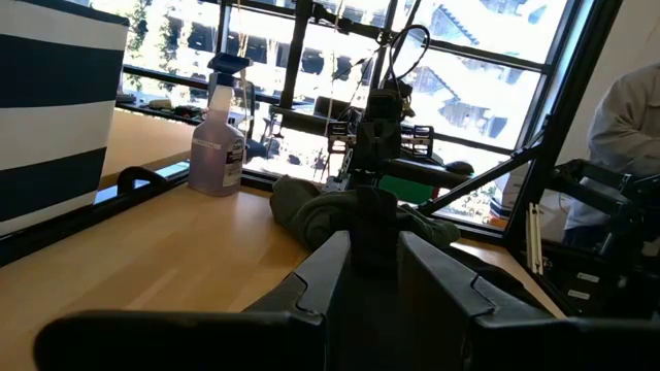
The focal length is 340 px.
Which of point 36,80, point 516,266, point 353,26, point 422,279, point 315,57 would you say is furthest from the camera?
point 315,57

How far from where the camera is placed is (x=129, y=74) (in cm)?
345.6

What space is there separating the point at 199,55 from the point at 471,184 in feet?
11.108

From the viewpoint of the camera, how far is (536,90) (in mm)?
3224

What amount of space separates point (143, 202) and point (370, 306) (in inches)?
16.29

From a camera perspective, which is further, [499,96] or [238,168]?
[499,96]

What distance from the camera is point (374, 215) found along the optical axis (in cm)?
51.8

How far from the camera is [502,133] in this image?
3378 mm

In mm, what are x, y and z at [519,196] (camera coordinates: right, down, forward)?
(399, 16, 711)

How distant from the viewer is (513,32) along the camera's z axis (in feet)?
10.232

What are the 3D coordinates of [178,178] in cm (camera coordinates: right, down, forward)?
(-31.0, -2.1, 67.1)

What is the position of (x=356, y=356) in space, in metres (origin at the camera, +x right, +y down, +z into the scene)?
(0.023, 0.164, 0.327)

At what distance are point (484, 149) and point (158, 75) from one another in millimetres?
3459

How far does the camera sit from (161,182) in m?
0.613

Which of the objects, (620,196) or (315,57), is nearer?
(620,196)

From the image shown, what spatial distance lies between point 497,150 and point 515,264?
312.1cm

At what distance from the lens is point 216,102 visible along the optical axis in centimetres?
64.2

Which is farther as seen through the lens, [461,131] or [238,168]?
[461,131]

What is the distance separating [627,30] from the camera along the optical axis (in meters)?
2.106

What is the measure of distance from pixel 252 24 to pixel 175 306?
3.539 m

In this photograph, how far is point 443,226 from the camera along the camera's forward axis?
596 mm

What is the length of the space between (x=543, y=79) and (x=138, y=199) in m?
3.696

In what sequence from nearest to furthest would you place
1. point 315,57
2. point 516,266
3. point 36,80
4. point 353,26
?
point 36,80
point 516,266
point 353,26
point 315,57
